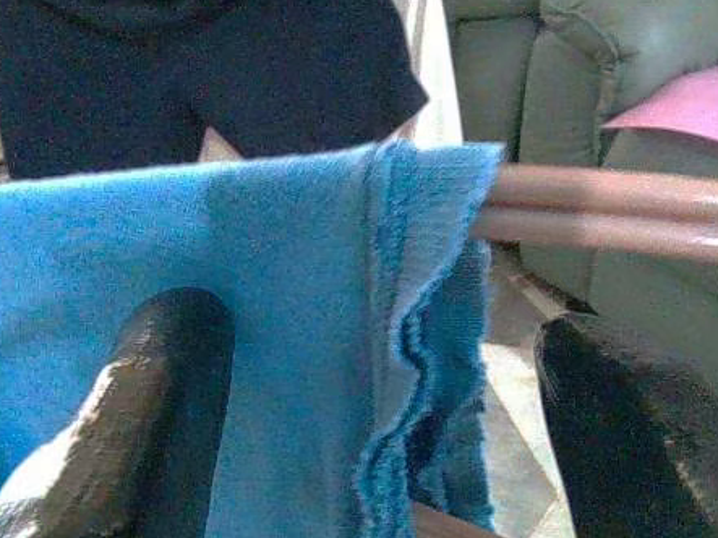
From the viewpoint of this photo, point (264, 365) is 10.5 cm away.
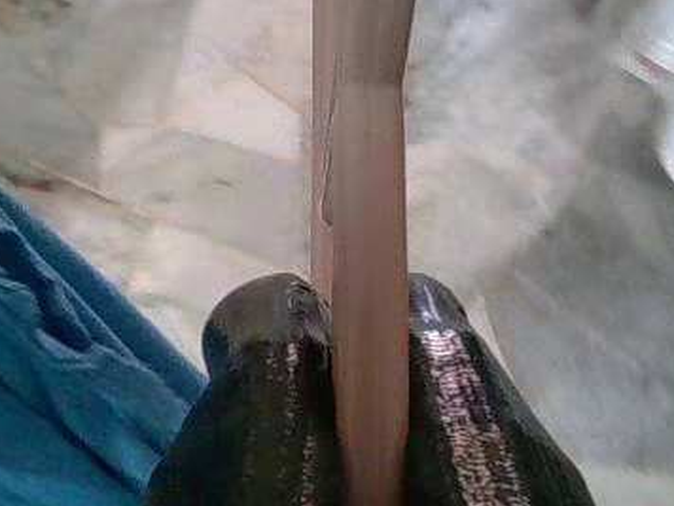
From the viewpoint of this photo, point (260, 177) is 88.6 cm away.
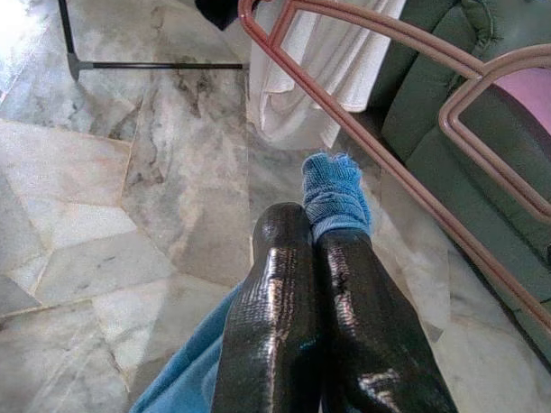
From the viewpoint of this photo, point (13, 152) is 82.5 cm away.
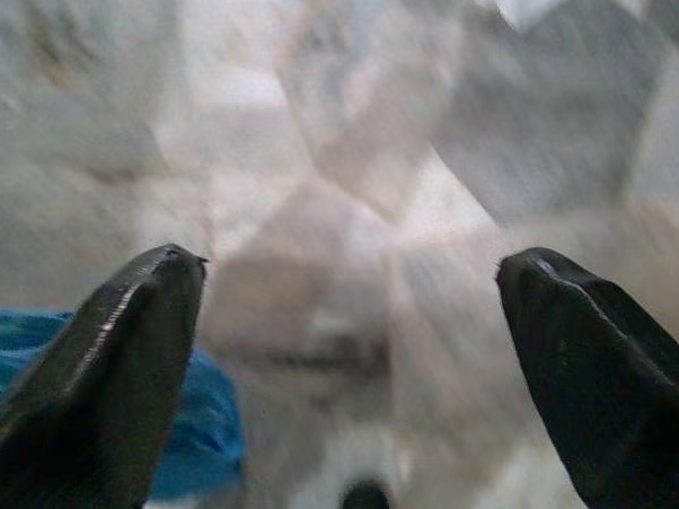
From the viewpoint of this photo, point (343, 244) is 72.7 cm away.
